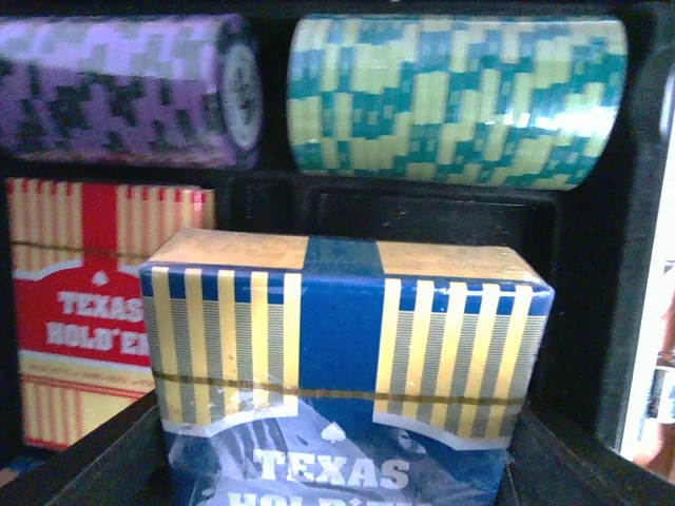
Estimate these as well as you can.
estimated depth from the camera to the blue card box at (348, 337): 0.066 m.
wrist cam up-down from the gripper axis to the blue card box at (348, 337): Up: 0.031 m.
